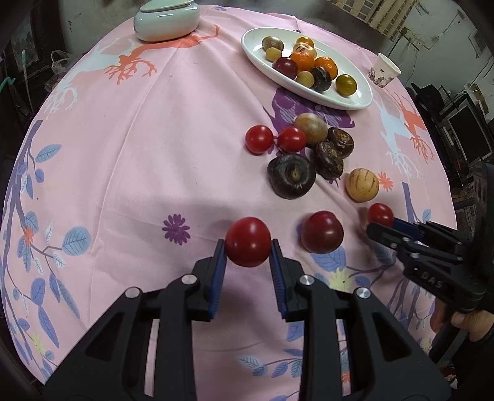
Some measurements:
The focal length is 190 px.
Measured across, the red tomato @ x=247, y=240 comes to 28mm.
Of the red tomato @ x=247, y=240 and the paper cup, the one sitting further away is the paper cup.
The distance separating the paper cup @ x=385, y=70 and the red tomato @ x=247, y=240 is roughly 483mm.
